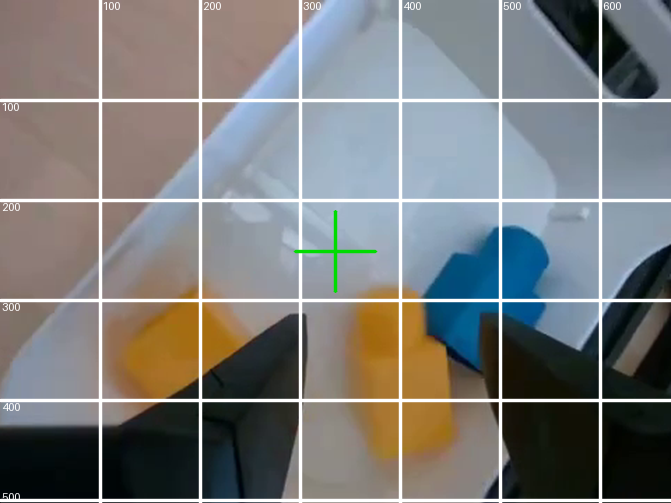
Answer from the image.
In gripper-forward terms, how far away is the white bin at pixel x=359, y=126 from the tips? Approximately 104 mm.
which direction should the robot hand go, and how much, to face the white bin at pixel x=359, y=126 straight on Left 6 mm, up 39 mm.
